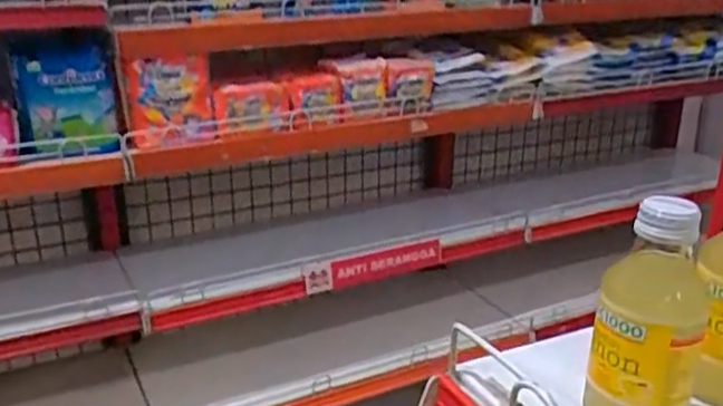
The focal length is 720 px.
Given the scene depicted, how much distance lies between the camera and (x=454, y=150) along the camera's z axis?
1.970m

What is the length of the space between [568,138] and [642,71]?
0.436 m

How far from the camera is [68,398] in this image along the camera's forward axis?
1.586m

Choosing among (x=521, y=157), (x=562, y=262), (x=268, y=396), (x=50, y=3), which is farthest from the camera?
(x=521, y=157)

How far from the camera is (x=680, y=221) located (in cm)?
33.3

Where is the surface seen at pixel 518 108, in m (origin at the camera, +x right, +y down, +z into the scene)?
(0.335, -0.201, 1.547)

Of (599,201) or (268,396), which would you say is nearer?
(268,396)

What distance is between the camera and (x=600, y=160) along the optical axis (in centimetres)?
215.3

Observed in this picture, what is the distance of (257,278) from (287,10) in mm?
508

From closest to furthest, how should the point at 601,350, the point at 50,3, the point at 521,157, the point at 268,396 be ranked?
1. the point at 601,350
2. the point at 50,3
3. the point at 268,396
4. the point at 521,157

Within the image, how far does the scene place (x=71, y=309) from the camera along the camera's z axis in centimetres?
122.7

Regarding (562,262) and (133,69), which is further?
(562,262)

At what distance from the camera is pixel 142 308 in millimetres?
1269

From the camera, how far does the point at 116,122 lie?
1.193 meters

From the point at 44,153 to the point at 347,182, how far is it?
32.00 inches

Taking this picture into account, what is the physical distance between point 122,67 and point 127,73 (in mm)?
13

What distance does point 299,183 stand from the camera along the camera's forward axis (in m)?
1.749

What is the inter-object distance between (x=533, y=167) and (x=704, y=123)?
0.515 metres

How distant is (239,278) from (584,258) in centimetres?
103.8

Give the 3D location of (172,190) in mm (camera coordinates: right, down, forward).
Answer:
(-415, -28, 1591)

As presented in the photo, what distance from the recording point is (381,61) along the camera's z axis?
4.444 ft

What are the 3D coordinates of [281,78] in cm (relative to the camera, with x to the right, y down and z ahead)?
(-14.8, -23.1, 134.5)

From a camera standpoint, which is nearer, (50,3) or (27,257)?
(50,3)
